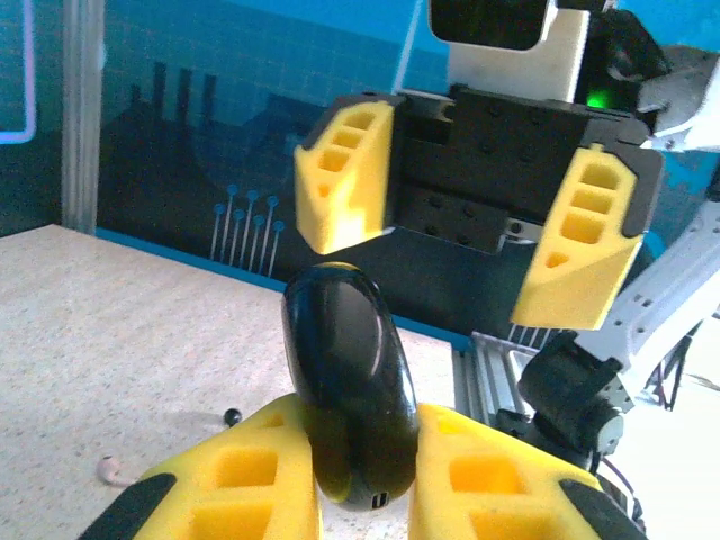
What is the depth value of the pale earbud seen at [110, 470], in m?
0.334 m

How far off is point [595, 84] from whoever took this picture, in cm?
23.6 cm

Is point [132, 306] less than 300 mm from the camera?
no

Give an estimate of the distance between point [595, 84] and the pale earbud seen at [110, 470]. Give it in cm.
42.2 cm

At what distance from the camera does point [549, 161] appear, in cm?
17.0 cm

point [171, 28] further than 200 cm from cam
no

